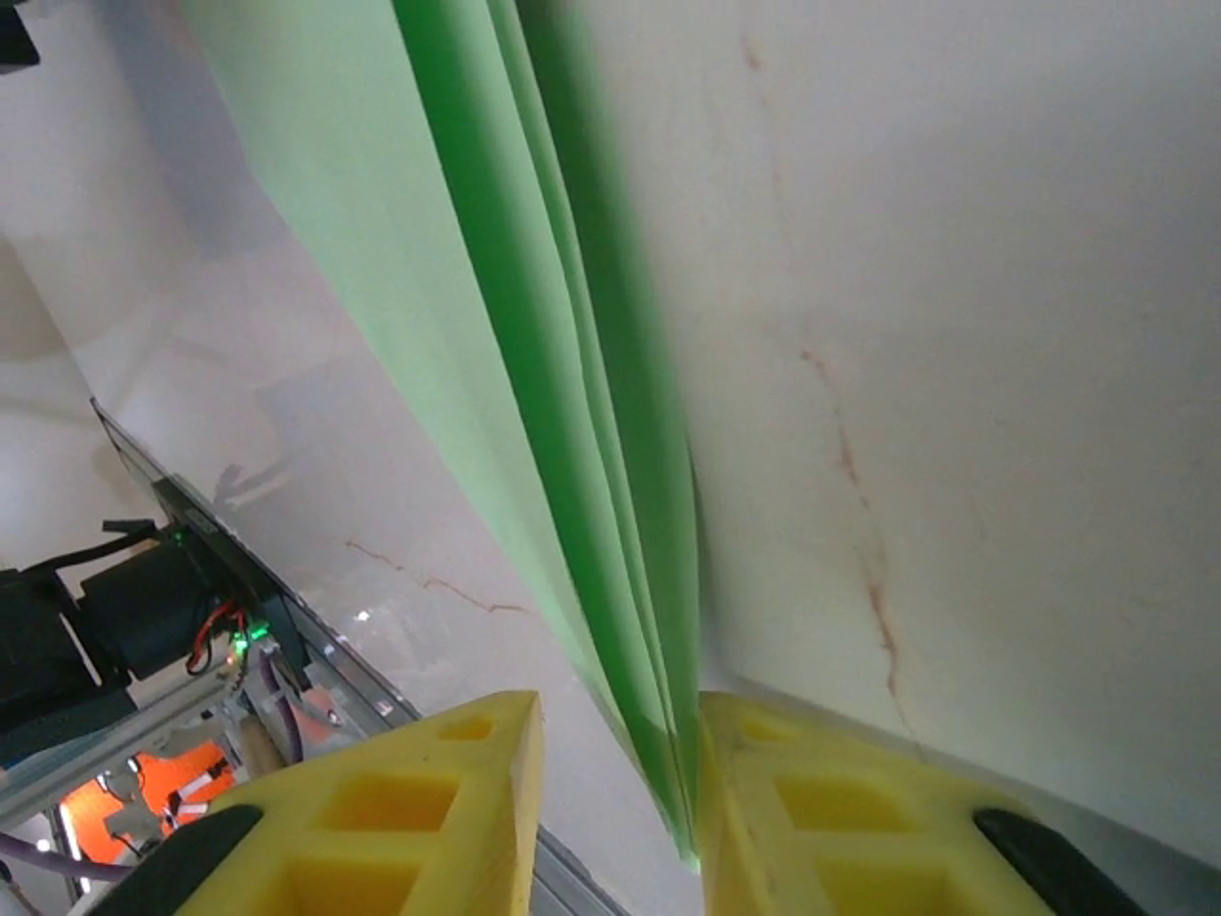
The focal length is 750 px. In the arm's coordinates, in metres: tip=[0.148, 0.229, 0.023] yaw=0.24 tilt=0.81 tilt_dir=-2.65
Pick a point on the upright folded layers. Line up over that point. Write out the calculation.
Upright folded layers: pixel (554, 382)
Where the gripper would land: (621, 722)
Gap right in the image ≈ -0.018 m
Gap up in the image ≈ 0.039 m
Image right, in the arm's axes = (cos(yaw), sin(yaw)) = (cos(0.24), sin(0.24)) = (0.971, 0.238)
Image up, in the arm's axes = (-sin(yaw), cos(yaw)) = (-0.238, 0.971)
Move = gap right × image right + gap up × image up = -0.018 × (0.971, 0.238) + 0.039 × (-0.238, 0.971) = (-0.027, 0.034) m
Target = tip + move = (0.148, 0.229) + (-0.027, 0.034) = (0.121, 0.263) m
Length of the move = √((-0.027)² + 0.034²) = 0.043 m
Lined up before the move (within 0.02 m)? 0.043 ≥ 0.02, so no
